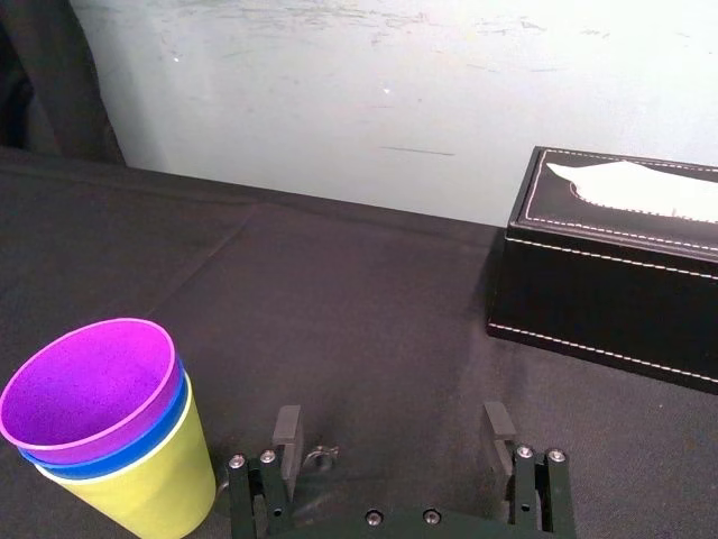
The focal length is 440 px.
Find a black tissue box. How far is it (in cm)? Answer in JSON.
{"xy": [617, 270], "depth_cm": 25.2}
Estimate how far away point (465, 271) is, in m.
0.383
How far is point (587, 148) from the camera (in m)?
0.604
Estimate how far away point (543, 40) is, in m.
0.549
